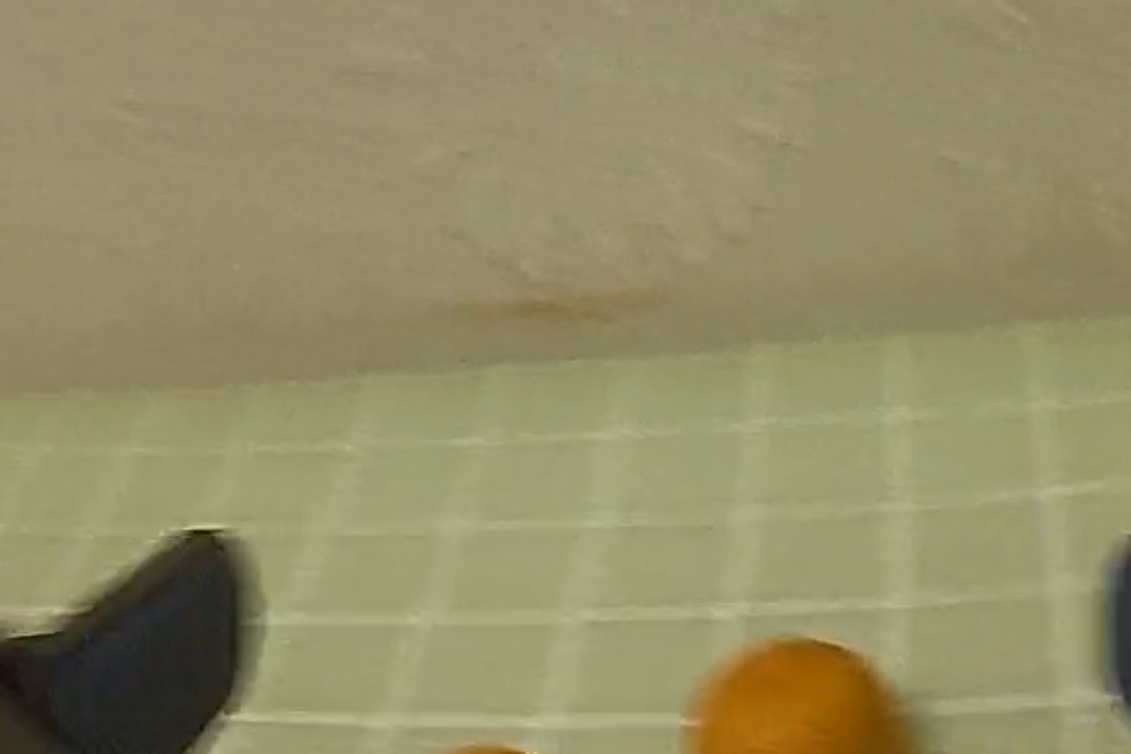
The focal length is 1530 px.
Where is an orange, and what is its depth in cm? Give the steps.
Location: (799, 734)
Opposite edges: (693, 741), (907, 741)
Span in pixels = 907 - 693 = 214 px
True span: about 3.9 cm
Distance = focal length * true span / span in pixels = 1530 * 3.9 / 214 = 27.9 cm
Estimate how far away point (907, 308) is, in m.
0.439
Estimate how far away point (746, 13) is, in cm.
40.6
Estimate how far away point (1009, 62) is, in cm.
40.3
